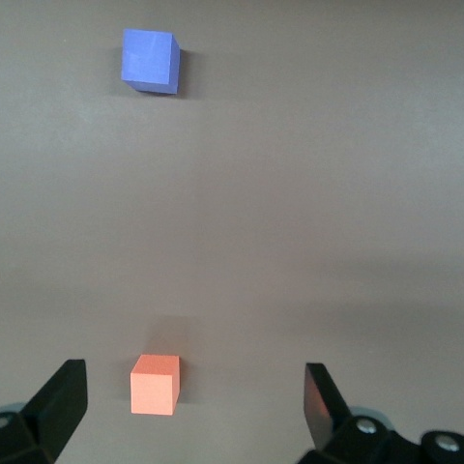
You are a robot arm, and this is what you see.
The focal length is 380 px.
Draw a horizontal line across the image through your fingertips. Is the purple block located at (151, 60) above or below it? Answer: The purple block located at (151, 60) appears above the fingertips in the image.
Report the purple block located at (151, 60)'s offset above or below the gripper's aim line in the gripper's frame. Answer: Shift 9.2 in up.
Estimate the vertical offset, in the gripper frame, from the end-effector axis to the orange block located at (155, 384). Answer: Move the gripper 7.7 in down.
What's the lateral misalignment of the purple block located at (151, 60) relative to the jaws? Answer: 2.9 in left, more or less.
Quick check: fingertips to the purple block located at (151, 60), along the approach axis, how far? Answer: 12.5 in.
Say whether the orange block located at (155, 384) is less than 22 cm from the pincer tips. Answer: no
